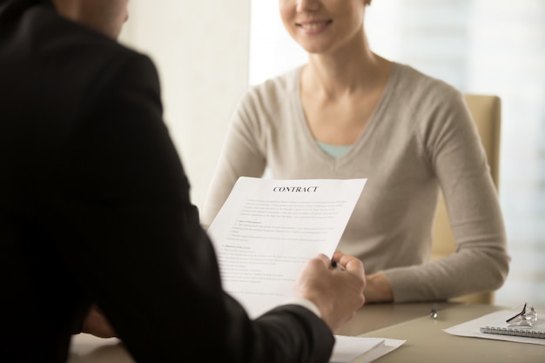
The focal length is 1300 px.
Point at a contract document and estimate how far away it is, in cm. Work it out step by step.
Position in the image: (278, 234)
Endpoints: (222, 281), (363, 178)
Apparent size = √((363 − 222)² + (281 − 178)²) = 175 px
True size ≈ 26.7 cm
Distance = focal length × true size ÷ apparent size = 1300 × 26.7 ÷ 175 = 198.3 cm
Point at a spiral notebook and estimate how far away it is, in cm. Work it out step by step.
Position in the image: (516, 330)
Endpoints: (480, 329), (544, 330)
Apparent size = √((544 − 480)² + (330 − 329)²) = 64 px
True size ≈ 10.2 cm
Distance = focal length × true size ÷ apparent size = 1300 × 10.2 ÷ 64 = 207.2 cm
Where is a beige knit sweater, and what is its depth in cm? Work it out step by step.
Position in the image: (395, 181)
Endpoints: (238, 108), (505, 241)
Apparent size = √((505 − 238)² + (241 − 108)²) = 298 px
True size ≈ 62.5 cm
Distance = focal length × true size ÷ apparent size = 1300 × 62.5 ÷ 298 = 272.7 cm
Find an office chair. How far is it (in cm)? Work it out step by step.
Position in the image: (492, 148)
Endpoints: (452, 299), (490, 96)
Apparent size = √((490 − 452)² + (299 − 96)²) = 207 px
True size ≈ 46.9 cm
Distance = focal length × true size ÷ apparent size = 1300 × 46.9 ÷ 207 = 294.5 cm
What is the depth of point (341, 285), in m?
1.82
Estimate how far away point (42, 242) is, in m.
1.55
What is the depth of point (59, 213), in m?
1.52
